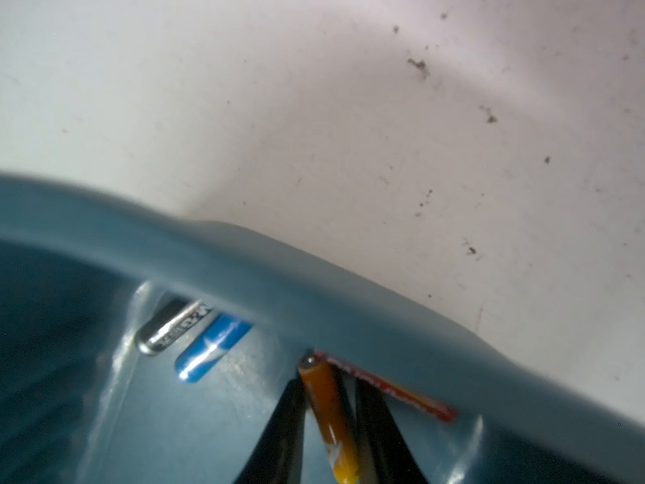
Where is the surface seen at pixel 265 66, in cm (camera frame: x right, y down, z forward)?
(-1.6, -4.7, 7.8)

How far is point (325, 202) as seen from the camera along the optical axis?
85mm

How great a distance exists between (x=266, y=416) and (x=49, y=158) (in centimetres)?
10.2

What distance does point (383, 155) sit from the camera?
82 mm

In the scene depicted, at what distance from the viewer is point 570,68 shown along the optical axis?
78 mm

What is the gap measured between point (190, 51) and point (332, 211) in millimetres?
59

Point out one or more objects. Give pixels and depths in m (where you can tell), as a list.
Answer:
- orange battery [327,419]: 0.087 m
- storage box [230,260]

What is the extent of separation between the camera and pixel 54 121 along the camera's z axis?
0.080 m

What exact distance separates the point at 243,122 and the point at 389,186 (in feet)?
0.155

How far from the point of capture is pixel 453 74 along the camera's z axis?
79 millimetres

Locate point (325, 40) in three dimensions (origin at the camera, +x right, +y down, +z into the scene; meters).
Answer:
(0.001, -0.054, 0.077)

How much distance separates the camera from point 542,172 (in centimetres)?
8.3

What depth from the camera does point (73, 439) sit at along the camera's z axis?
0.312 feet

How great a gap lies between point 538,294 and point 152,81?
0.444 ft

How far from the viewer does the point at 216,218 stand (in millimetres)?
85
